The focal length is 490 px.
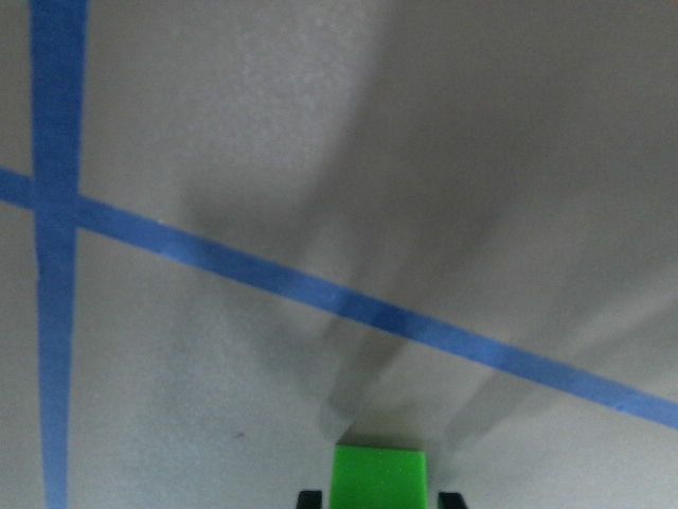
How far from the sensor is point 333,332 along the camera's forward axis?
0.131m

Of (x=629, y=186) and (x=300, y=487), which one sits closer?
(x=629, y=186)

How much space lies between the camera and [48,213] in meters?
0.114

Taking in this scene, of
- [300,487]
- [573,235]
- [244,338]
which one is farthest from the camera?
[300,487]

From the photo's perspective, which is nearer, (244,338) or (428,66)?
(428,66)

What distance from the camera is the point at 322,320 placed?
0.129 metres

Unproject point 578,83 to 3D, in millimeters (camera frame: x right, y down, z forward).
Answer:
(41, -29, 84)

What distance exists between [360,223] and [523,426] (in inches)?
3.60

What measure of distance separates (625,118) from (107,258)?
0.381 ft

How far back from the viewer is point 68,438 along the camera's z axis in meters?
0.184

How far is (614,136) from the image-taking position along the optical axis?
0.293 feet

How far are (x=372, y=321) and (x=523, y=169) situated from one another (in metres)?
0.054

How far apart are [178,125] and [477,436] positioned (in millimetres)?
129

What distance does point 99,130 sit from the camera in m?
0.098

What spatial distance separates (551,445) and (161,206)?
5.44 inches

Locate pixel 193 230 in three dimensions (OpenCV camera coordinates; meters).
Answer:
(-0.034, -0.005, 0.113)

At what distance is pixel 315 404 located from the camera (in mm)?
154

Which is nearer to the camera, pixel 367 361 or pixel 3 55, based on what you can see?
pixel 3 55

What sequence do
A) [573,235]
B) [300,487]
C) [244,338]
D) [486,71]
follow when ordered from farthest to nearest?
[300,487]
[244,338]
[573,235]
[486,71]

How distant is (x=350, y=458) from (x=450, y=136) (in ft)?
0.389

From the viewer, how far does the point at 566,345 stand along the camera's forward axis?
0.126 metres

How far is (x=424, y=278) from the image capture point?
0.116m

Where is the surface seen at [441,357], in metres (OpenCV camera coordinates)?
(0.028, 0.029, 0.134)
